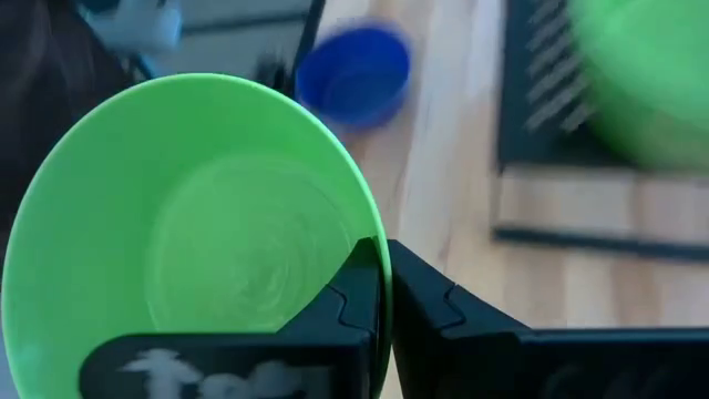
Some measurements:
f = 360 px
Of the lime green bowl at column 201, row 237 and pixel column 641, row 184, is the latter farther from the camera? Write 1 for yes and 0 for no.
1
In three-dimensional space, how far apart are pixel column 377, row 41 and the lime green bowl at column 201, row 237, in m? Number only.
0.310
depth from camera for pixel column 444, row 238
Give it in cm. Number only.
30.5
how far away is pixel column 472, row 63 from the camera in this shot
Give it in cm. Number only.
35.7
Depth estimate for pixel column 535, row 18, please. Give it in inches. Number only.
13.7
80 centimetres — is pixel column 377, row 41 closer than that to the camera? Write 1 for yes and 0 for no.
1
